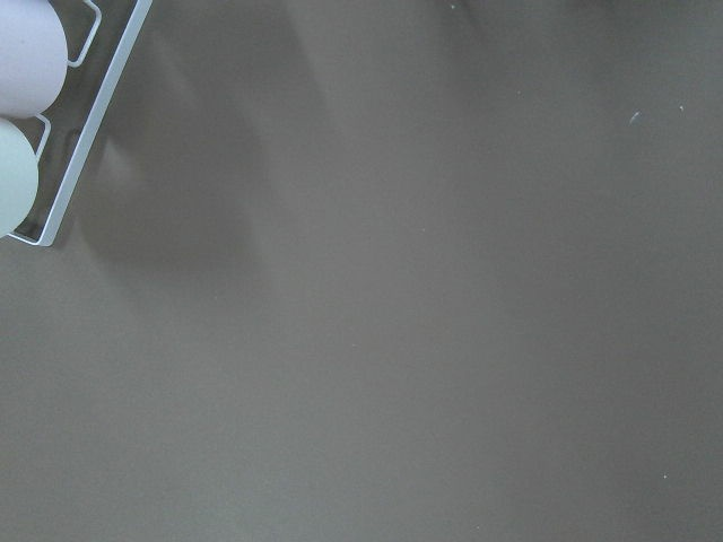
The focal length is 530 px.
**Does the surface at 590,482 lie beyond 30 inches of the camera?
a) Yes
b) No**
b

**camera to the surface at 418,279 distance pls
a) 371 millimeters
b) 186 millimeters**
a

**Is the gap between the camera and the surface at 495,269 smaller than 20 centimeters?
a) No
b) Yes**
a

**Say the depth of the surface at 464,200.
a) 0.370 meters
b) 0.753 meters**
a

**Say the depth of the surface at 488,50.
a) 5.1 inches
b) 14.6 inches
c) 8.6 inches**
b

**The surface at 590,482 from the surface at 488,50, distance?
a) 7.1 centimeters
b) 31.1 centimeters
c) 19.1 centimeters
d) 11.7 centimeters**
b

